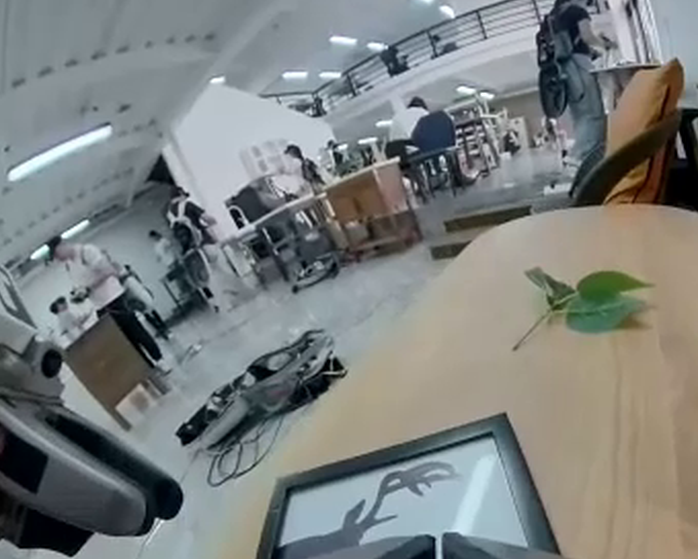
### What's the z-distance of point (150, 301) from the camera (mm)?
4397 mm

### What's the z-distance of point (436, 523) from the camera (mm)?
141 mm

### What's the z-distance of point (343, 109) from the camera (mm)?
5339 mm

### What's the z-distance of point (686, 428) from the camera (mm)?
109 mm

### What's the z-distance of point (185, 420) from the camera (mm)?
1783 mm

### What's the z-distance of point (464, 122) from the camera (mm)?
3898 mm

